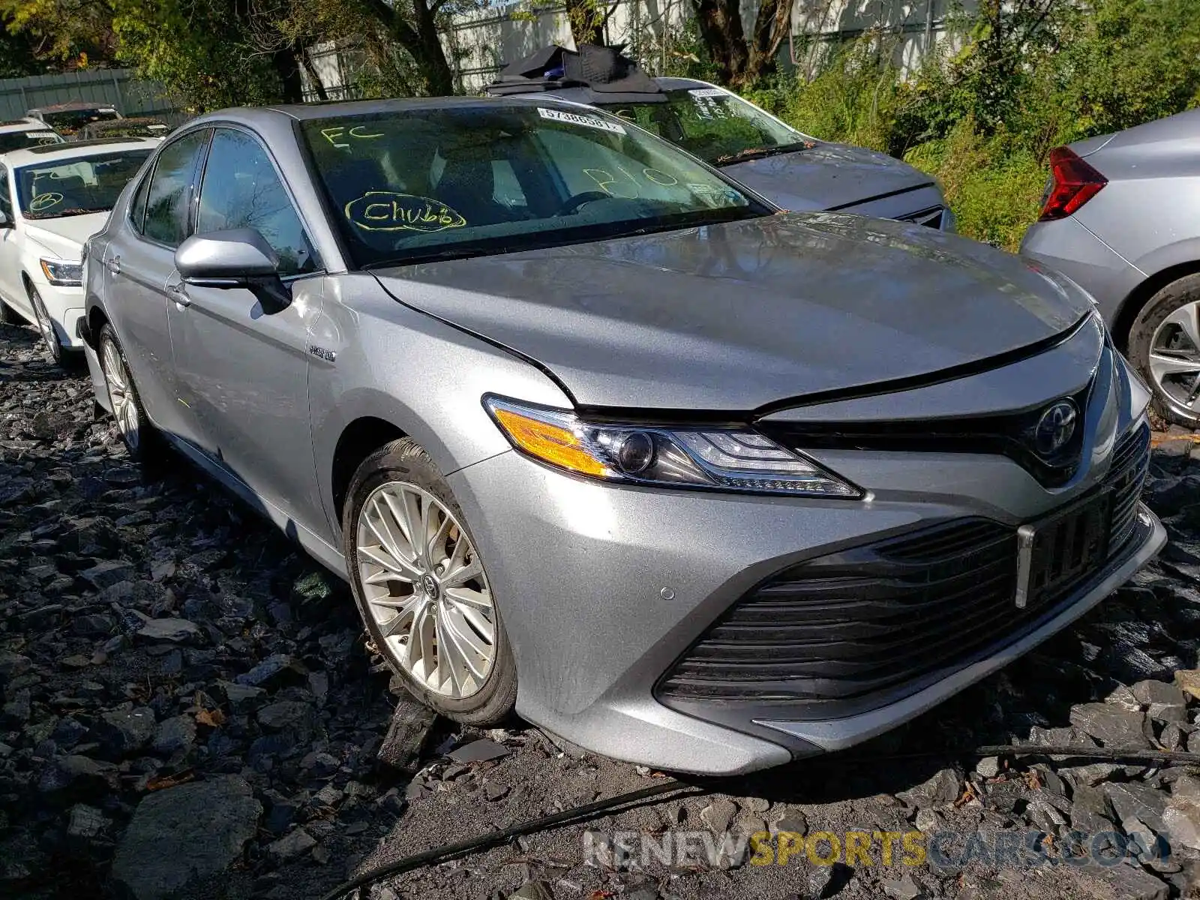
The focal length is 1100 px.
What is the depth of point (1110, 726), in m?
2.801
